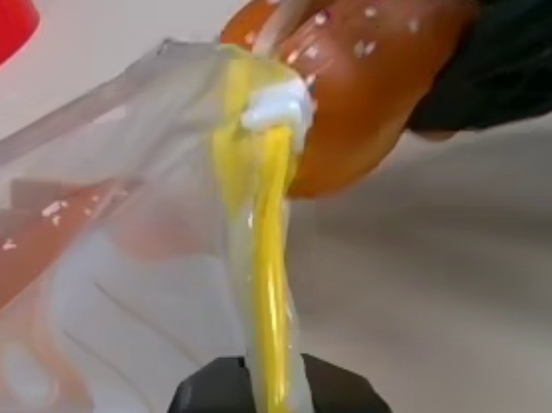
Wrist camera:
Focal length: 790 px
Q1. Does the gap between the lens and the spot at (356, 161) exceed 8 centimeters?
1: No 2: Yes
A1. 2

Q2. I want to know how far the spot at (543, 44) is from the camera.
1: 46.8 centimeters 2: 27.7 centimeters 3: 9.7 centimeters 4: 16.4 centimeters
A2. 4

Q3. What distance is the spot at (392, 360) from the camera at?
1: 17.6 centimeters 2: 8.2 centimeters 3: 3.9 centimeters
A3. 1

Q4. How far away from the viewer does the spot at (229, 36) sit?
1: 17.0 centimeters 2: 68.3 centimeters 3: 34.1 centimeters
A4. 1

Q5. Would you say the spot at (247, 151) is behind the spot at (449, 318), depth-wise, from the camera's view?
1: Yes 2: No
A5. 2

